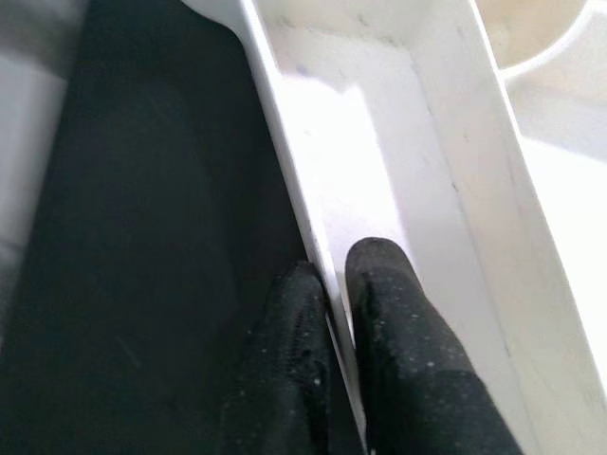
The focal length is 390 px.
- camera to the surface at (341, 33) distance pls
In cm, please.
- Roughly 15.8 cm.
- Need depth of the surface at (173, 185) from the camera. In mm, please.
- Roughly 136 mm from the viewpoint.
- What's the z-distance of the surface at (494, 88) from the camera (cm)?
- 13.5 cm.
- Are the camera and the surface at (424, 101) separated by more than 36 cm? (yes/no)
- no
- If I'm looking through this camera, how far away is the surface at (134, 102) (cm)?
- That's 14.0 cm.
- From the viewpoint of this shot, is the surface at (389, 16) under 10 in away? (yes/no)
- yes
